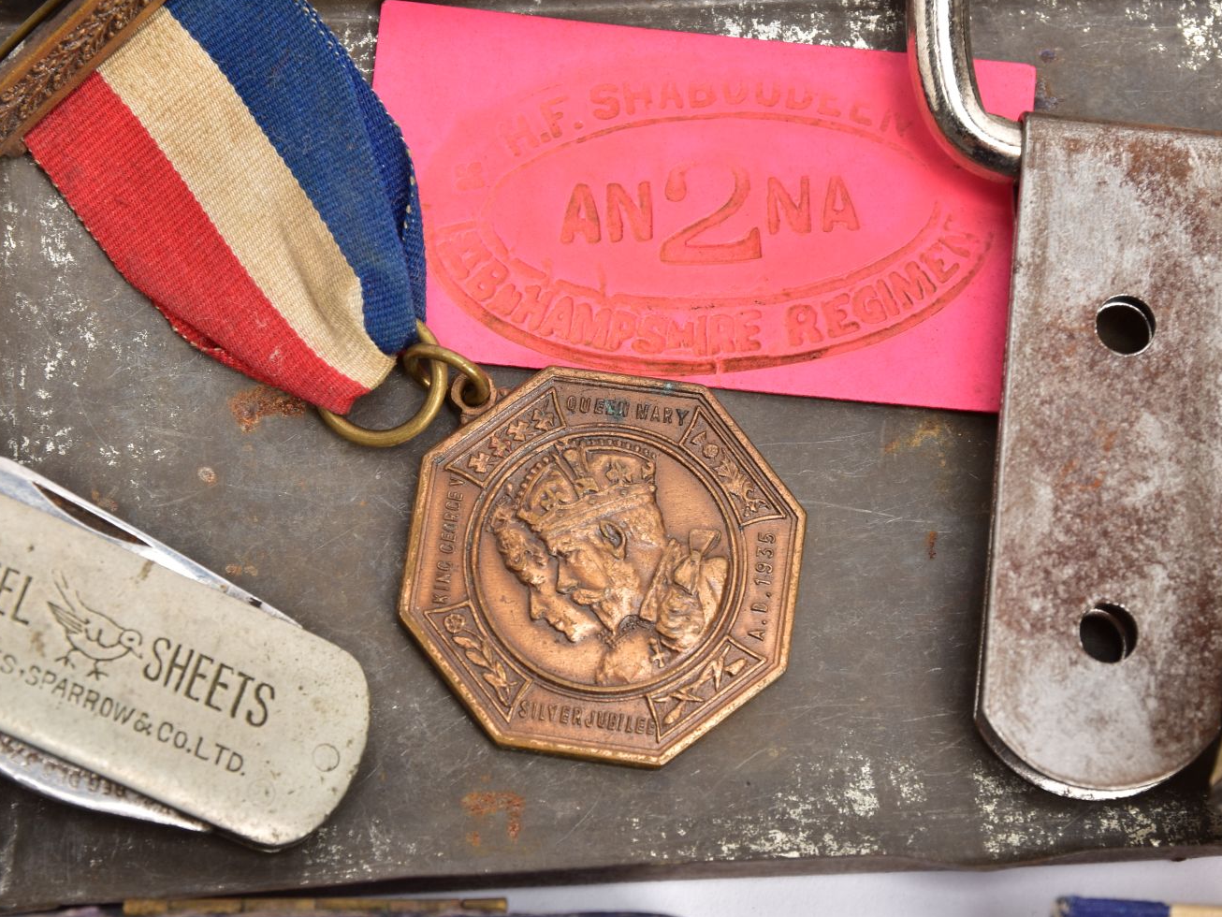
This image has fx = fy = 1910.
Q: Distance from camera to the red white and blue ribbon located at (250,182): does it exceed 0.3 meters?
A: no
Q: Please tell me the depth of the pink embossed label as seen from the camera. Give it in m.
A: The pink embossed label sits about 0.184 meters away.
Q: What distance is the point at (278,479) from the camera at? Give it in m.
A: Close to 0.179 meters.
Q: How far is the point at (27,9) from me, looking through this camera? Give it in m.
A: Somewhere near 0.183 meters.
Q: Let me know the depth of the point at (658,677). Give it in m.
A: 0.175 meters, roughly.
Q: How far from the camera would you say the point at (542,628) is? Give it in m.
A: The depth is 0.176 meters.
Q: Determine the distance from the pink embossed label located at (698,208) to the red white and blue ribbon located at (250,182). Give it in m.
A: Just about 0.043 meters.
